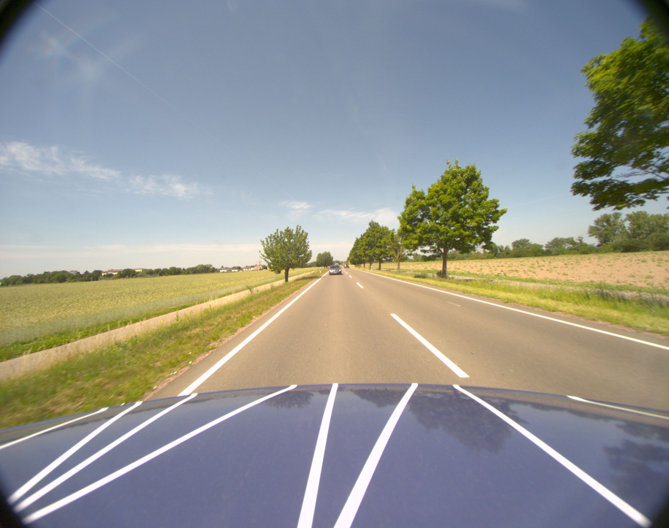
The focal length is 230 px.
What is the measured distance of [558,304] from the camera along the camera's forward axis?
824 cm

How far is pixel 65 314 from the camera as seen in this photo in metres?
12.7

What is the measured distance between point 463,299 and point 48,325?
18.4 metres

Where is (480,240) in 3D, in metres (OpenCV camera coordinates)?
(10.54, -1.88, 17.14)

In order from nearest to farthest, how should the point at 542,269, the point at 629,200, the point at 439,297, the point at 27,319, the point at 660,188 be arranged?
the point at 660,188 < the point at 629,200 < the point at 439,297 < the point at 27,319 < the point at 542,269

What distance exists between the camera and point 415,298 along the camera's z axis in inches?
418

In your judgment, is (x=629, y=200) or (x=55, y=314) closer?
(x=629, y=200)

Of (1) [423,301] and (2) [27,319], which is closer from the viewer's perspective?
(1) [423,301]

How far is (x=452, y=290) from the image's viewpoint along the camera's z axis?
41.6 ft

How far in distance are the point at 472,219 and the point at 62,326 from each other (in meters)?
25.6

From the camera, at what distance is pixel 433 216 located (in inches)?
721

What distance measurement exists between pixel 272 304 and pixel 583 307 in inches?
434

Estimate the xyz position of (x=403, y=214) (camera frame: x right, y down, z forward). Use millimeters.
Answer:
(5990, -4650, 20951)

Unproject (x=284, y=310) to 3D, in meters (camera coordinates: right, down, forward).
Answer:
(-1.88, 1.62, 8.61)

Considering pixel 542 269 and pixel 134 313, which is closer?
pixel 134 313

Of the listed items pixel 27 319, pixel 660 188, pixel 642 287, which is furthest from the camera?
pixel 642 287

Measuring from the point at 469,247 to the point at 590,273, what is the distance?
60.0 ft

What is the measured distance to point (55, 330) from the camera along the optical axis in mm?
10558

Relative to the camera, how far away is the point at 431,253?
850 inches

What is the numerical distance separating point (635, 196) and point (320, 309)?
9809 millimetres

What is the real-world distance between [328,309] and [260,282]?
3083 centimetres

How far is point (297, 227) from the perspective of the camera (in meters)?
27.5

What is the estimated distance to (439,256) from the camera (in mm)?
20715
